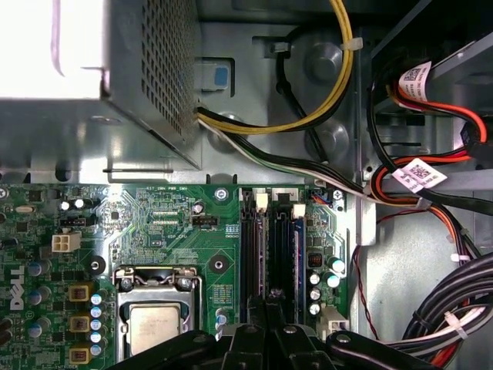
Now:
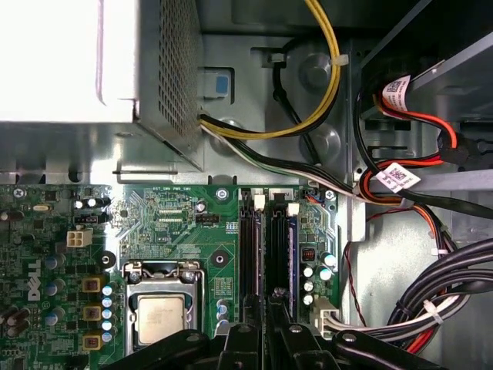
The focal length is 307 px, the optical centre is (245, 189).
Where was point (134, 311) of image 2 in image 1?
[125, 321]
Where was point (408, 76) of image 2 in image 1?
[429, 63]
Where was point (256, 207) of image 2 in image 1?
[259, 209]
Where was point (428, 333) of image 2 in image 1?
[450, 349]
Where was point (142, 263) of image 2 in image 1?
[135, 269]
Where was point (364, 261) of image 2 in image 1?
[374, 266]
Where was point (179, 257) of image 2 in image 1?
[175, 262]
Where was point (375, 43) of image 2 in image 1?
[386, 32]
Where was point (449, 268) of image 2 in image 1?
[473, 277]
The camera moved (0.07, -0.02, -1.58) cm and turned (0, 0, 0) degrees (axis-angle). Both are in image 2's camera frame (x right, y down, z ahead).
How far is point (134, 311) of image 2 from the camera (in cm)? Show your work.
Same point in image 1: (125, 321)
Lens distortion: small
With the camera's turn undone = (125, 321) rotated by (0, 0, 0) degrees = (125, 321)
Shift in y = 321 - 311 = 10 px
Pixels from centre = 321 - 189 = 132 px
Depth = (focal length * move down - pixels from centre * move ahead) / shift = (307 * (-0.02) - 132 * (-1.58)) / 10 = (-6.14 - (-208.56)) / 10 = 202.42 / 10 = 20.2 cm
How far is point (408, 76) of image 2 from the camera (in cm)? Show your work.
Same point in image 1: (429, 63)
Lens distortion: small
With the camera's turn undone = (429, 63) rotated by (0, 0, 0) degrees = (429, 63)
Shift in x = 429 - 408 = 21 px
Pixels from centre = 429 - 245 = 184 px
Depth = (focal length * move right - pixels from centre * move ahead) / shift = (307 * 0.07 - 184 * (-1.58)) / 21 = (21.49 - (-290.72)) / 21 = 312.21 / 21 = 14.9 cm
